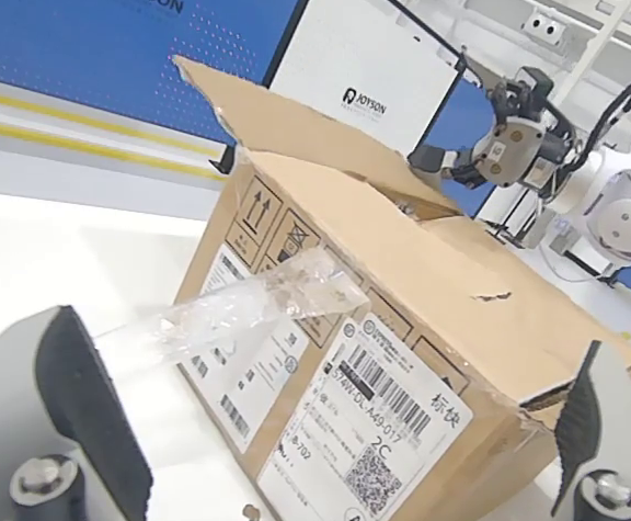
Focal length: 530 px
Operator: Tell me how far into the scene point x=119, y=179 sits, measured from the camera.
Robot: Looking through the camera, point x=119, y=179 is about 218cm away.
Operator: Find the real distance, not the image one, between point x=328, y=180 and point x=15, y=401.
Robot: Point x=328, y=180 and point x=15, y=401 are 31cm apart.
Operator: What's the depth to point x=100, y=194?
Robot: The estimated depth of point x=100, y=194 from the camera is 198cm.
Operator: the depth at point x=346, y=224?
Robot: The picture puts point x=346, y=224 at a depth of 32cm.
Operator: Estimate the distance that separates point x=329, y=358 and point x=100, y=194.
Robot: A string stretched from point x=329, y=358 to point x=100, y=194 would measure 190cm.
Operator: Checking: how far is point x=15, y=401 from my camera right now?
Robot: Seen from the camera, point x=15, y=401 lies at a depth of 8cm.
Operator: Is distance camera to point x=328, y=180 smaller than 20cm? Yes or no?
Robot: No.
